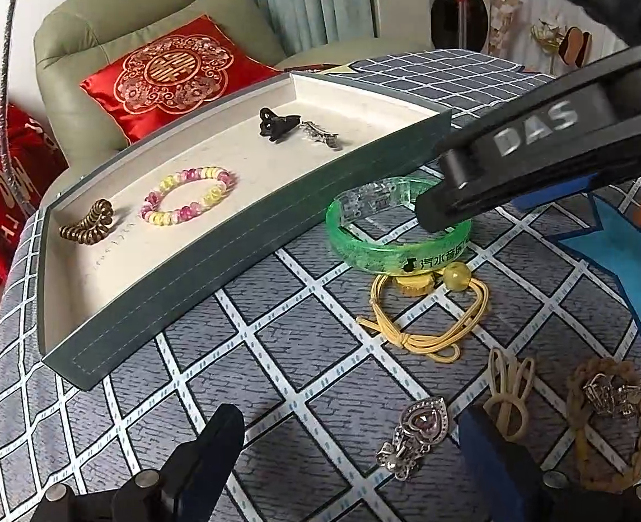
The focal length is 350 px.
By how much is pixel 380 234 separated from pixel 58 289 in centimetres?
21.6

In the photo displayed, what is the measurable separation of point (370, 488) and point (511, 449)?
5.3 centimetres

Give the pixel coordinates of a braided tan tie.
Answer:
[610,428]

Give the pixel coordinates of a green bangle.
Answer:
(392, 253)

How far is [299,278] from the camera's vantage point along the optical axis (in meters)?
0.173

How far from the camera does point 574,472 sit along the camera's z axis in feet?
0.275

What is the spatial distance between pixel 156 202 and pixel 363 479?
9.43 inches

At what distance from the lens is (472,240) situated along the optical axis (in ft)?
0.569

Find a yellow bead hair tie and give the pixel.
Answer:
[425, 315]

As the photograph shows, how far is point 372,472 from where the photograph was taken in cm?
10.3

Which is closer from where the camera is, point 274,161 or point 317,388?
point 317,388

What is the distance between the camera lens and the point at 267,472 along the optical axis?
4.28 inches

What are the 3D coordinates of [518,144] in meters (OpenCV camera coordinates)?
(0.049, -0.032, 0.074)

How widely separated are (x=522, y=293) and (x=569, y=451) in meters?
0.077

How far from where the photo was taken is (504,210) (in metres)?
0.187

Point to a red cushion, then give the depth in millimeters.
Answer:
(167, 71), 716 millimeters

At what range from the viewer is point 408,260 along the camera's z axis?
0.479ft

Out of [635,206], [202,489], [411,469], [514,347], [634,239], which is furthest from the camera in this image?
[635,206]

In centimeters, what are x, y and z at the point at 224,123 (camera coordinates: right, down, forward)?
(-10.1, -14.6, 33.4)

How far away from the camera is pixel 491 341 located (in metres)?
0.130

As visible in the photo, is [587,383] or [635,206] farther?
[635,206]

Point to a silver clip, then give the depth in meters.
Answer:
(319, 134), 0.269 meters

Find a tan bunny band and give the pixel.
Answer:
(508, 388)
